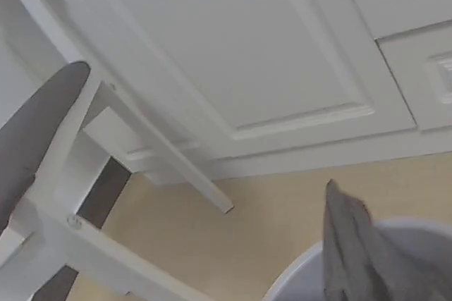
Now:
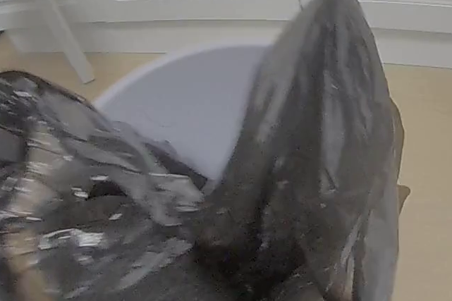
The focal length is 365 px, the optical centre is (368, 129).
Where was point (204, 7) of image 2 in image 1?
[319, 132]
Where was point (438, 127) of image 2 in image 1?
out of view
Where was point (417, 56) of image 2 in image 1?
out of view
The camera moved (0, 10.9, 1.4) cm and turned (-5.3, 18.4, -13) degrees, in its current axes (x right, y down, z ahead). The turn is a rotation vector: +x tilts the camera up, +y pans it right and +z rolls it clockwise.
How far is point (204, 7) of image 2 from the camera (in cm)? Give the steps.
Match in image 1: (319, 132)
Lens distortion: too large to triangulate
Depth ~ 54.7 cm
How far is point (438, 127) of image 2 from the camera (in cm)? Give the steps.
Match in image 1: out of view, so can't triangulate
Depth ~ 52.2 cm
